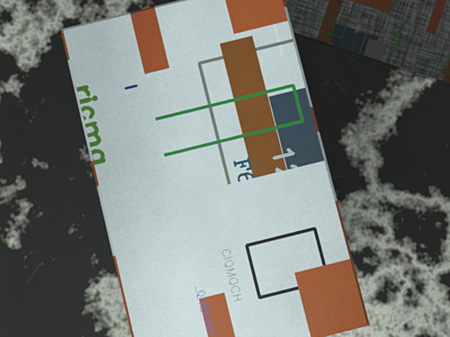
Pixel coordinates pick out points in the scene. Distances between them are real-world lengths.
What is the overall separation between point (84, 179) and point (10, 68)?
6.9 cm

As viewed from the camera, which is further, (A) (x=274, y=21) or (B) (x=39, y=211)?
(B) (x=39, y=211)

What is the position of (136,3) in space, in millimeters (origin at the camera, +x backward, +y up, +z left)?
(-328, 85, 46)

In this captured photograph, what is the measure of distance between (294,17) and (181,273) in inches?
42.83

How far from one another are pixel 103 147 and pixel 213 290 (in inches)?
1.92

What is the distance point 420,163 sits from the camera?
12.61 inches

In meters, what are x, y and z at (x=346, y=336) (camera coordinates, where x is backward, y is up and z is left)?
(-0.314, -0.083, -0.060)

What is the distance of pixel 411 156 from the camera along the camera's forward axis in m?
0.32

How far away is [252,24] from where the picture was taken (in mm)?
175

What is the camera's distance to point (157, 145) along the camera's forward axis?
0.17 meters

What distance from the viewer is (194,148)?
17.2 centimetres

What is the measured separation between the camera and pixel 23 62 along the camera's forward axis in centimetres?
32.6

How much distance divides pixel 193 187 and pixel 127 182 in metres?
0.02

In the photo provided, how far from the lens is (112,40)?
0.573 feet

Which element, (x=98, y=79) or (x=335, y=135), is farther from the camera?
(x=335, y=135)

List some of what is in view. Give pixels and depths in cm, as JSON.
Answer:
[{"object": "box", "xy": [213, 173], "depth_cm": 17.1}]

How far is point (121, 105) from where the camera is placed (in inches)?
6.81
